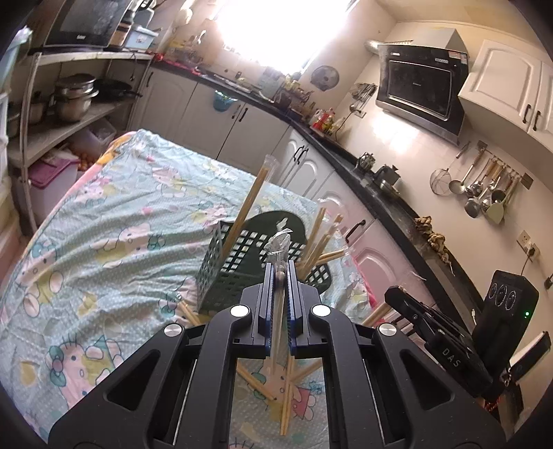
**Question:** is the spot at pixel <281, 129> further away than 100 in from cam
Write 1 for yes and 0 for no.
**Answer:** 0

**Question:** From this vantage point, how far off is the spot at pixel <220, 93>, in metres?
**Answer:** 1.290 m

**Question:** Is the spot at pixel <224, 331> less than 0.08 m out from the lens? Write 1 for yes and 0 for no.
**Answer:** 1

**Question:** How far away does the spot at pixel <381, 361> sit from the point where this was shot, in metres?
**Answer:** 0.051 m

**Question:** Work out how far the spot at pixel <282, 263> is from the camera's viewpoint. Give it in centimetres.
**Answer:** 13.1 cm

